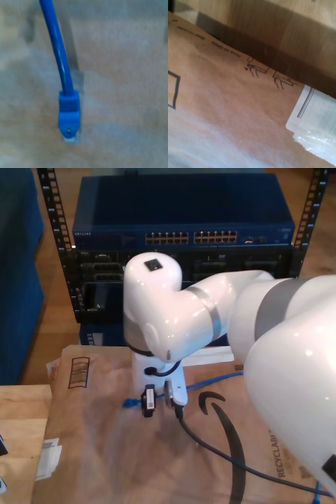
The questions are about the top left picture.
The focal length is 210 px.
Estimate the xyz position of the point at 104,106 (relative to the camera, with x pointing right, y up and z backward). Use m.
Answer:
(0.015, -0.016, -0.152)

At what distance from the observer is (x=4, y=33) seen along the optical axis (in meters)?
0.14

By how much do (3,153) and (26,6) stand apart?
113mm

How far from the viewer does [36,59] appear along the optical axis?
14.6cm

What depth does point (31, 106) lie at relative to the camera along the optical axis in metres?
0.16

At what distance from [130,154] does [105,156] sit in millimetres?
19

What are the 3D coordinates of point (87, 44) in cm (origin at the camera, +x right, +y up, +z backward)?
(0.2, 2.5, -13.8)

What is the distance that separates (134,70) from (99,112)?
0.130 feet

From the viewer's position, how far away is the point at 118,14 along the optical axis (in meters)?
0.13

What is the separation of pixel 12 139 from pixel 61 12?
102mm

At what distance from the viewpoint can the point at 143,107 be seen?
15.0 centimetres

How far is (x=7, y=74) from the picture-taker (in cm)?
15.2

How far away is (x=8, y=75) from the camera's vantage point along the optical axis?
5.99 inches

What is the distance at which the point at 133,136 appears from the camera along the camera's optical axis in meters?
0.16

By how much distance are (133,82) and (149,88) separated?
0.45 inches

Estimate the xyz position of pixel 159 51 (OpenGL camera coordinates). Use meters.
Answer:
(0.048, 0.021, -0.135)

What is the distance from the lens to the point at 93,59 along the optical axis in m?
0.14
